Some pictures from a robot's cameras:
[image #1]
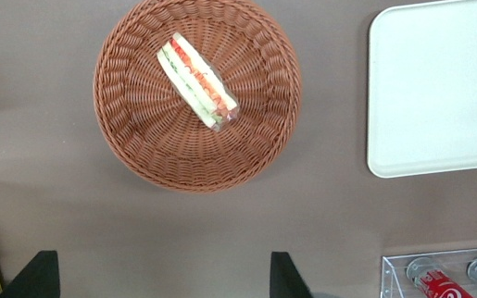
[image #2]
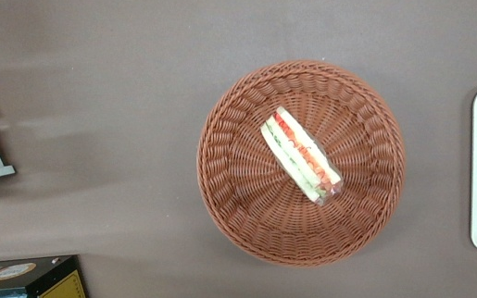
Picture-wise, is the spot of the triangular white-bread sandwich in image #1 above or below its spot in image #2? above
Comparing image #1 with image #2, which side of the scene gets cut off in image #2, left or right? right
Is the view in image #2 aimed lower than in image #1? no
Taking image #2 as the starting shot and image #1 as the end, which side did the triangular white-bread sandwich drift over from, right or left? right
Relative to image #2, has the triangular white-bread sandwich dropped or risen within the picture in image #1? risen
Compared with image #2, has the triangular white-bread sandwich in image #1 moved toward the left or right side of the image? left
